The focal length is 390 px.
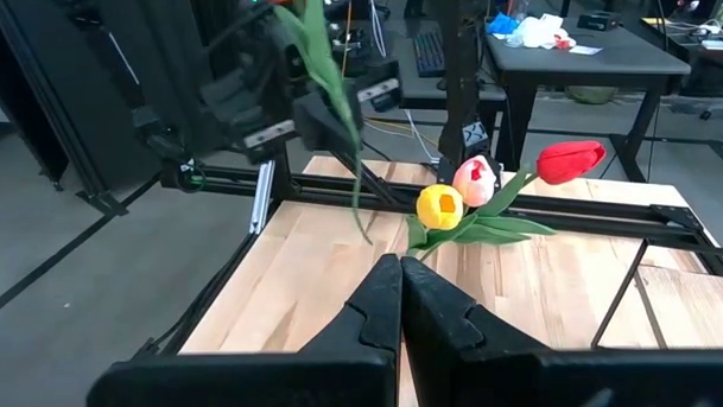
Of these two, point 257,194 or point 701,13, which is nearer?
point 257,194

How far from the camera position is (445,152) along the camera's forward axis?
2.087 ft

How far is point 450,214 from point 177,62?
2.454 meters

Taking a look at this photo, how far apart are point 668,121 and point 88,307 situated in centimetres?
392.5

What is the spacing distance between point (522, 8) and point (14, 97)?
2497 mm

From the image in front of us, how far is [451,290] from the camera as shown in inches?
3.18

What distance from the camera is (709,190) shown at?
84.67 inches

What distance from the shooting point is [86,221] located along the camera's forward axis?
2.144 meters

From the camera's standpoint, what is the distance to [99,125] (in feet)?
6.938

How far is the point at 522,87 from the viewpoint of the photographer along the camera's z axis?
3.308ft

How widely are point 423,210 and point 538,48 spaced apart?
1051 millimetres

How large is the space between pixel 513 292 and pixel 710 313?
243 mm

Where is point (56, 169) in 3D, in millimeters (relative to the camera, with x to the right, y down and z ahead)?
(-1850, -209, 2342)

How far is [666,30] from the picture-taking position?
201.5 centimetres

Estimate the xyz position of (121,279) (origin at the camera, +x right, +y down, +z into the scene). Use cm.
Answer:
(-109.8, 34.9, 176.9)

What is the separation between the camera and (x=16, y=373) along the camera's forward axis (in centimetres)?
140.7

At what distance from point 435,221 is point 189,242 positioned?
6.339ft

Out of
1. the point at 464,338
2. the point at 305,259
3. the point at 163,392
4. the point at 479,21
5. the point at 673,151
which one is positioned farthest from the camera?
the point at 673,151

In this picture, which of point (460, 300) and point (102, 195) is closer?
point (460, 300)

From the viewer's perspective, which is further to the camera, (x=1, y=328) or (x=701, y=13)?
(x=701, y=13)

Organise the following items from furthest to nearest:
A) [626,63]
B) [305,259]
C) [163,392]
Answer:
[626,63] → [305,259] → [163,392]

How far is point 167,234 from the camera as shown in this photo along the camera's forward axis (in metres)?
2.021

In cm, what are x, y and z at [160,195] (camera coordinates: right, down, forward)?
(-121.2, -5.0, 233.6)
